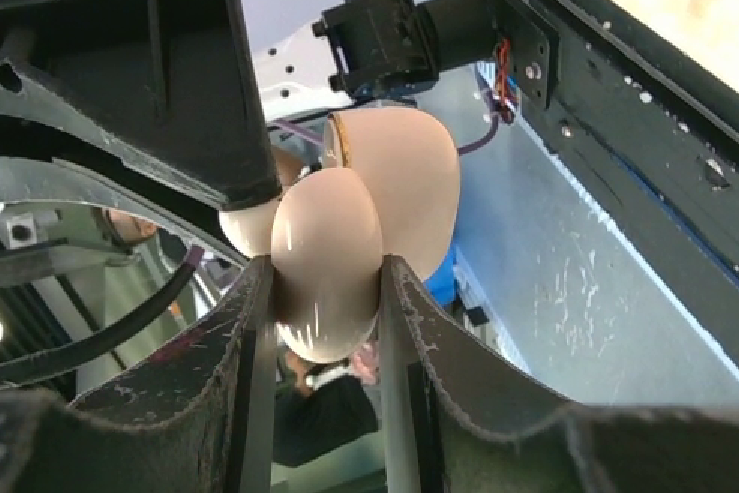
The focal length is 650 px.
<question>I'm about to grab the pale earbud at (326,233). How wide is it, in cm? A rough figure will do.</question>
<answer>2</answer>
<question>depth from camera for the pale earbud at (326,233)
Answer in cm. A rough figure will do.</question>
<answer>13</answer>
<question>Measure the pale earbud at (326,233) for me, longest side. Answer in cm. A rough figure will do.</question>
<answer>4</answer>
